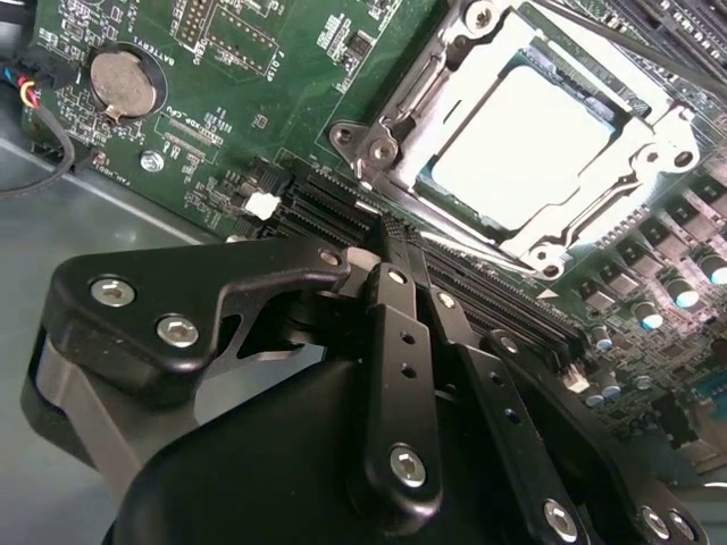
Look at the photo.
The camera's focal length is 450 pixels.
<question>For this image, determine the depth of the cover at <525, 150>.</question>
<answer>Approximately 5.4 inches.</answer>
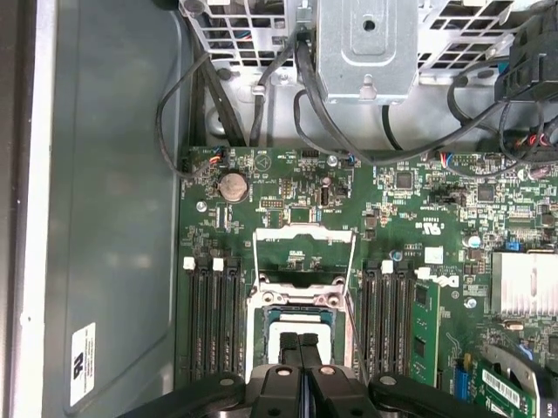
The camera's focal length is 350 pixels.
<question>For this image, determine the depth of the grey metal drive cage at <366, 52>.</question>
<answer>Approximately 6.7 inches.</answer>
